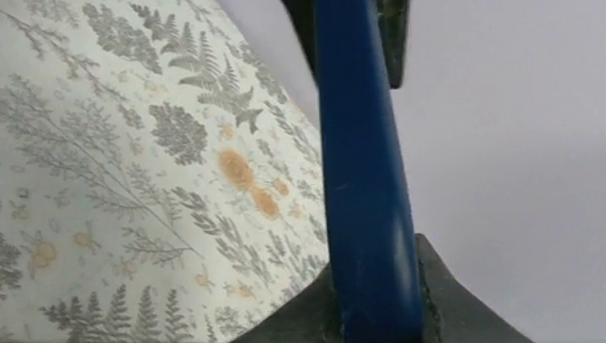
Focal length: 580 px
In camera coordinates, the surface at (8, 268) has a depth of 32.3 centimeters.
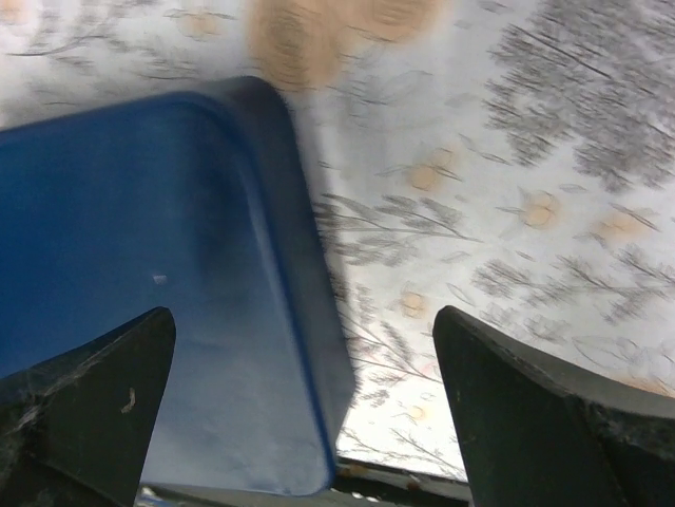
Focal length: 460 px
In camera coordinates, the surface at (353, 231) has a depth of 21.3 centimeters.
